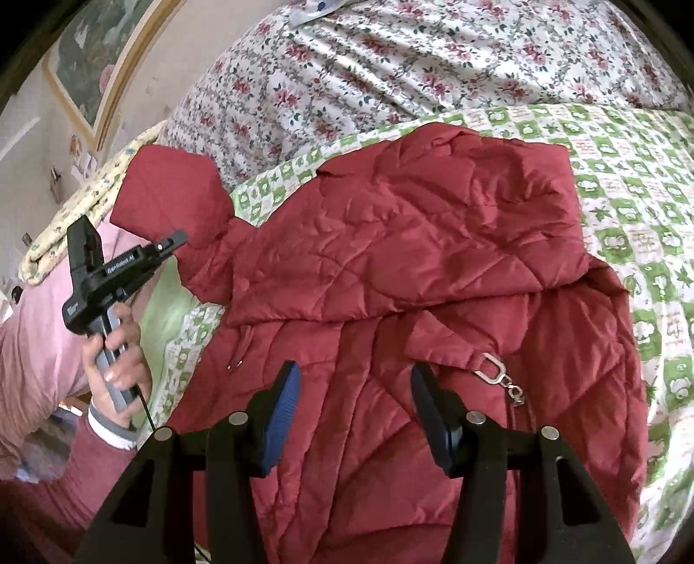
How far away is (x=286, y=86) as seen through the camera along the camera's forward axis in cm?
38.4

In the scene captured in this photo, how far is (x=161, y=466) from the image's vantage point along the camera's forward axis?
48 millimetres

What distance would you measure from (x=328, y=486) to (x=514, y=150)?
34.1 cm

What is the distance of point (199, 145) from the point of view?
1.737 ft

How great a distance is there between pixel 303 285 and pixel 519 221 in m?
0.229

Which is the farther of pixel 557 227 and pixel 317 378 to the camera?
pixel 317 378

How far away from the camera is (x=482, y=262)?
200 mm

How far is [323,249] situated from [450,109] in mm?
362

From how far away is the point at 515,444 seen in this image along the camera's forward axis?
0.063m

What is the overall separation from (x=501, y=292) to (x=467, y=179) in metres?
0.130

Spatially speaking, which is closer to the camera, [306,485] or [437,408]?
[437,408]

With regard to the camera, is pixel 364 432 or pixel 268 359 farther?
pixel 268 359

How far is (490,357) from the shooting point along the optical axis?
162 mm

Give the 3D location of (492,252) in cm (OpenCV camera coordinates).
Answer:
(11.8, -3.7, 20.1)

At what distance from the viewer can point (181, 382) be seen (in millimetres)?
391

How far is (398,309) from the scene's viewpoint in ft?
0.733

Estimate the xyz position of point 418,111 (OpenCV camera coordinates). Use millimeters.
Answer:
(121, -337, 390)
